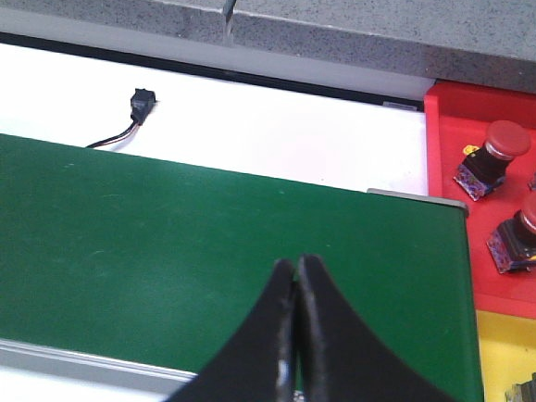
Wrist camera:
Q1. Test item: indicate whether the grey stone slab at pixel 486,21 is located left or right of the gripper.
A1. right

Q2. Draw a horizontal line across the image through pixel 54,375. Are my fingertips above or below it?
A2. above

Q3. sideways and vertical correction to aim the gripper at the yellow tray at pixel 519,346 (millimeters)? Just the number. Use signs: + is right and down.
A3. (+171, +183)

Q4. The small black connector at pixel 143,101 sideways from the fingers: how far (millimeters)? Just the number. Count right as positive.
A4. -162

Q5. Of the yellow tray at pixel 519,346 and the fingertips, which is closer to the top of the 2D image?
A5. the fingertips

